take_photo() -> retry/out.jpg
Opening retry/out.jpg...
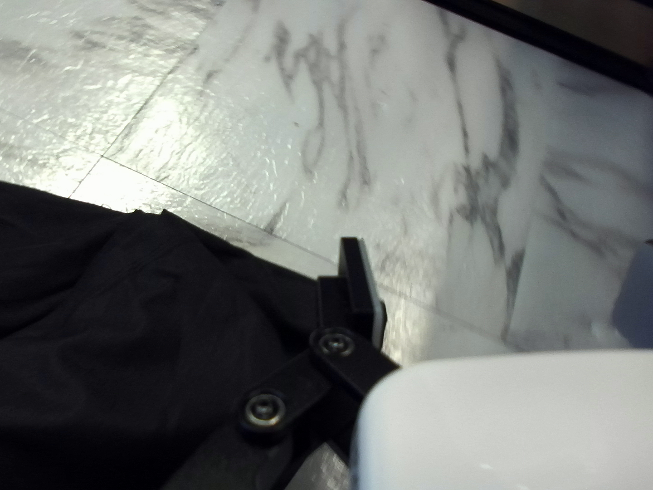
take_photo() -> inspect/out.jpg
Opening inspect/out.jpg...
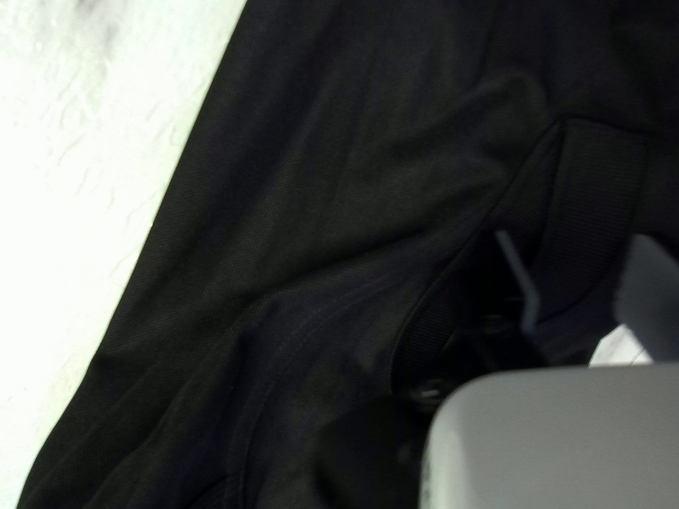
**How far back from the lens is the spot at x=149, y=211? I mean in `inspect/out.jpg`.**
roughly 16.8 cm

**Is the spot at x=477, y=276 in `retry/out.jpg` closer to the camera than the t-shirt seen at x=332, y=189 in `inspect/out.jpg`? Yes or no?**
no

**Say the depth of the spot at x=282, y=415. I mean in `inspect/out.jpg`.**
roughly 17.7 cm

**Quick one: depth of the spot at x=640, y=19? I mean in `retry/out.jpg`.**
roughly 54.8 cm

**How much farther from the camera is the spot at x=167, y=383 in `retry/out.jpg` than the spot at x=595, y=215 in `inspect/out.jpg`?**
4.7 cm

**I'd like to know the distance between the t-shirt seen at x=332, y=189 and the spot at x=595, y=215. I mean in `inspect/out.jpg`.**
roughly 9.1 cm

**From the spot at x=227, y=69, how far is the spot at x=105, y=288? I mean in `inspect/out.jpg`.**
roughly 8.3 cm

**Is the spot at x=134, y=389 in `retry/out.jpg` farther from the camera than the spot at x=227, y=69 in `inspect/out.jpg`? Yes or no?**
yes

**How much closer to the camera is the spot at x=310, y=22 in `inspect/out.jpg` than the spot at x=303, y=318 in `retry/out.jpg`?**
12.2 cm

